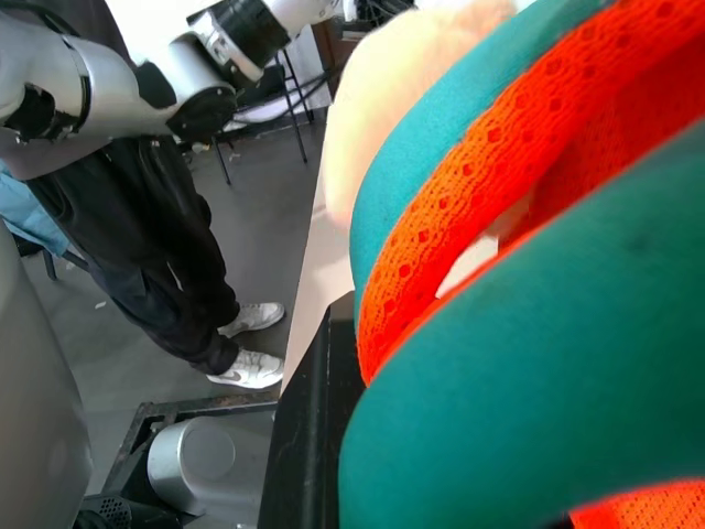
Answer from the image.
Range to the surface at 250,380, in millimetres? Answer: 1041 millimetres, roughly.
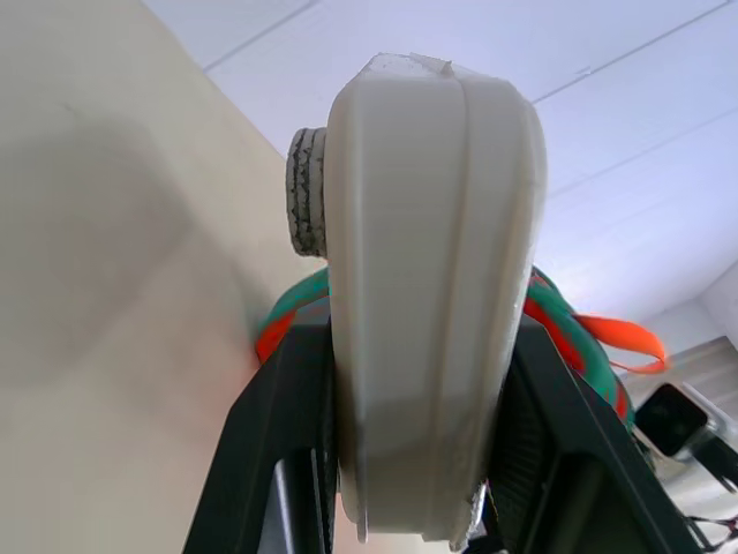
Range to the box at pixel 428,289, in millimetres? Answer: 61 millimetres, roughly.
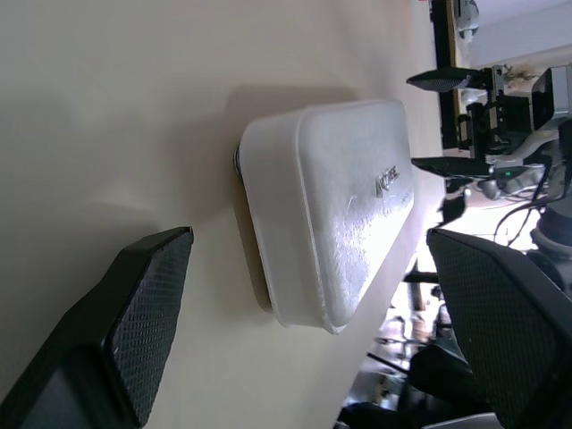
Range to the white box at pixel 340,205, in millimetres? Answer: 125 millimetres, roughly.
